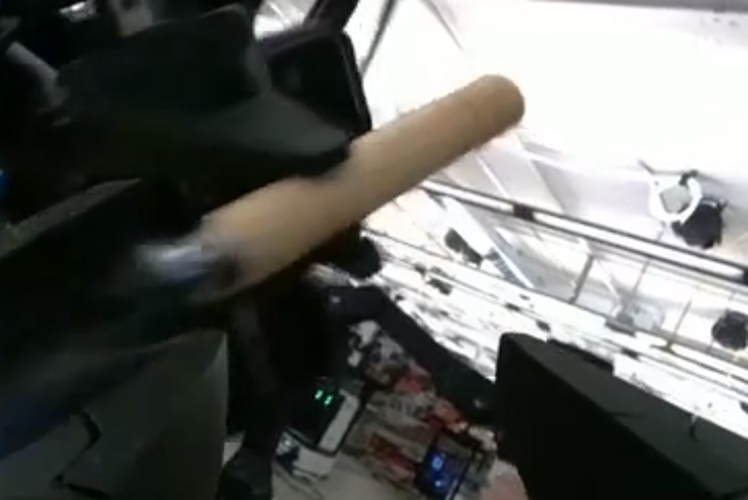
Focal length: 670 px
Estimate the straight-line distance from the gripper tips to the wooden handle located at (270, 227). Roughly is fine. 4 cm.
